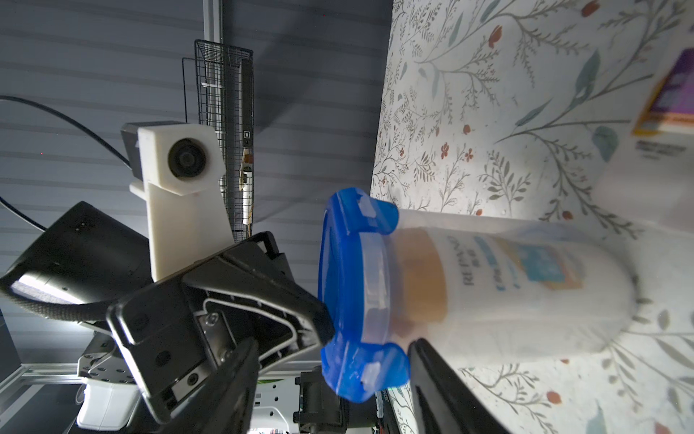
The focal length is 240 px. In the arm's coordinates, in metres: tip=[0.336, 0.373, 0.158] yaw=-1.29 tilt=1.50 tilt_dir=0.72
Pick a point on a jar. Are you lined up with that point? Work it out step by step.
Jar: pixel (544, 335)
Spot straight below the gripper: (337, 351)
Error right in the image ≈ 0.000 m
Error up in the image ≈ 0.009 m
Image right, in the arm's axes = (cos(yaw), sin(yaw)) = (cos(-1.29), sin(-1.29)) = (0.277, -0.961)
Image up, in the arm's axes = (-sin(yaw), cos(yaw)) = (0.961, 0.277)
Move = error right * image right + error up * image up = 0.000 * (0.277, -0.961) + 0.009 * (0.961, 0.277) = (0.009, 0.002) m
Target = tip + move = (0.336, 0.373) + (0.009, 0.002) = (0.345, 0.375) m
Length of the move = sqrt(0.009^2 + 0.002^2) = 0.009 m
Lined up (within 0.02 m)? 0.009 < 0.02, so yes
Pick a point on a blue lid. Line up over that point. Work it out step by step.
Blue lid: pixel (352, 263)
Spot straight below the gripper: (337, 351)
Error right in the image ≈ 0.020 m
Error up in the image ≈ 0.025 m
Image right, in the arm's axes = (cos(yaw), sin(yaw)) = (cos(-1.29), sin(-1.29)) = (0.277, -0.961)
Image up, in the arm's axes = (-sin(yaw), cos(yaw)) = (0.961, 0.277)
Move = error right * image right + error up * image up = 0.020 * (0.277, -0.961) + 0.025 * (0.961, 0.277) = (0.030, -0.012) m
Target = tip + move = (0.336, 0.373) + (0.030, -0.012) = (0.366, 0.361) m
Length of the move = sqrt(0.030^2 + (-0.012)^2) = 0.032 m
Lined up to begin with (within 0.02 m)? 0.032 >= 0.02, so no
